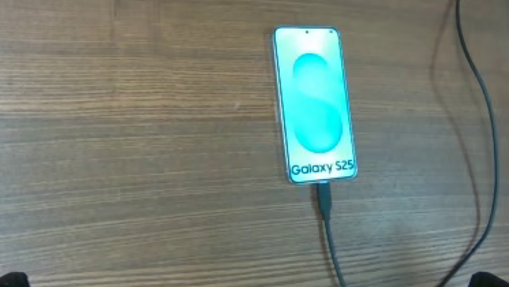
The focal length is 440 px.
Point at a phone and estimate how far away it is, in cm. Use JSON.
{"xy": [310, 64], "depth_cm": 41.6}
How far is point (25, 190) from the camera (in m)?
0.328
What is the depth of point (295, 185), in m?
0.404
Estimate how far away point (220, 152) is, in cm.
38.4
